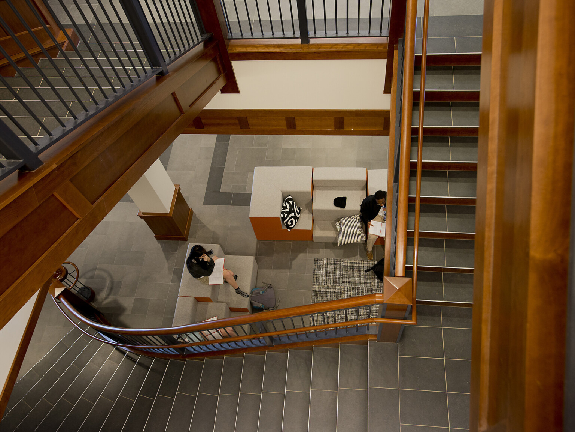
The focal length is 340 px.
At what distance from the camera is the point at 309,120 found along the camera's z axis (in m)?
4.80

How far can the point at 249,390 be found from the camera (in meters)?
3.75

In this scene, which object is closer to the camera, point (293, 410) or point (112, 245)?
point (293, 410)

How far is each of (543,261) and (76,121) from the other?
2363 mm

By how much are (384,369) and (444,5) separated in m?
4.04

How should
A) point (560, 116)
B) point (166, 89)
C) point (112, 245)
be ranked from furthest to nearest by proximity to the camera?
point (112, 245) > point (166, 89) > point (560, 116)

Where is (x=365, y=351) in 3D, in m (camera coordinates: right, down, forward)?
(0.76, 1.31, 3.27)

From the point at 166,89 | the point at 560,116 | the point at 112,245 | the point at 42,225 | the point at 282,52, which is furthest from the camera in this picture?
the point at 112,245

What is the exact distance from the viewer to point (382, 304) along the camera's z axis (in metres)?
2.54

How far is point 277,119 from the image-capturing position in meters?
4.82

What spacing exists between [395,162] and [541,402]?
274 centimetres

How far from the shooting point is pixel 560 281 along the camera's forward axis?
2.11 ft

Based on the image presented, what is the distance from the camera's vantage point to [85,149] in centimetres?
206

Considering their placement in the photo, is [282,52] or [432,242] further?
[282,52]

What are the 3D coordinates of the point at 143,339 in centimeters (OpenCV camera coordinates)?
(-195, 166, 452)

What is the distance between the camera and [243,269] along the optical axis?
5234 mm

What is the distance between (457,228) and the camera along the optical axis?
121 inches

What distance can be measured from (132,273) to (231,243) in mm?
1762

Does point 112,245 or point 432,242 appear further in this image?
point 112,245

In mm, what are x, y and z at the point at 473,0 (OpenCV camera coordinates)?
(2161, -2505, 3898)

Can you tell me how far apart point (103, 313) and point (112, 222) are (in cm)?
174

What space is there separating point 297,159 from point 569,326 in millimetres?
6126

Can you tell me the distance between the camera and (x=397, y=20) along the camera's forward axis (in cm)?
339
